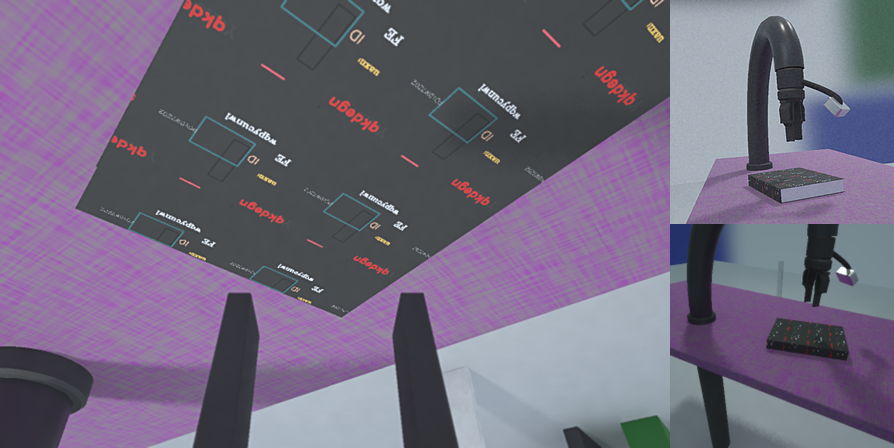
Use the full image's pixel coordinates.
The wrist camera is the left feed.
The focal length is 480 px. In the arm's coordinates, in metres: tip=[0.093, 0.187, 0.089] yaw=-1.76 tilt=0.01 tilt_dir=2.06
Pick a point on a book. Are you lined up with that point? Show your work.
Book: at (376, 125)
Going straight down, the gripper lands at: (327, 115)
Offset right in the picture ≈ 0.018 m
Offset up in the picture ≈ -0.004 m
Picture right, in the arm's axes = (cos(yaw), sin(yaw)) = (cos(-1.76), sin(-1.76)) = (-0.188, -0.982)
Picture up, in the arm's axes = (-sin(yaw), cos(yaw)) = (0.982, -0.188)
Move = offset right × picture right + offset up × picture up = 0.018 × (-0.188, -0.982) + (-0.004) × (0.982, -0.188) = (-0.007, -0.017) m
New position = tip + move = (0.093, 0.187) + (-0.007, -0.017) = (0.086, 0.170) m
Distance to move = √((-0.007)² + (-0.017)²) = 0.018 m
Lined up (within 0.02 m)? 0.018 < 0.02, so yes
